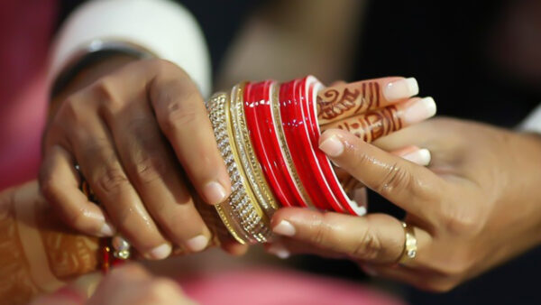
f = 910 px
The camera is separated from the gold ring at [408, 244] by 43.6 cm.
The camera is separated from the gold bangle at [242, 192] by 40.2 cm.
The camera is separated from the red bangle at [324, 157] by 39.2 cm.
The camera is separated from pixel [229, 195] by 40.1 cm.
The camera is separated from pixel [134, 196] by 41.3 cm.
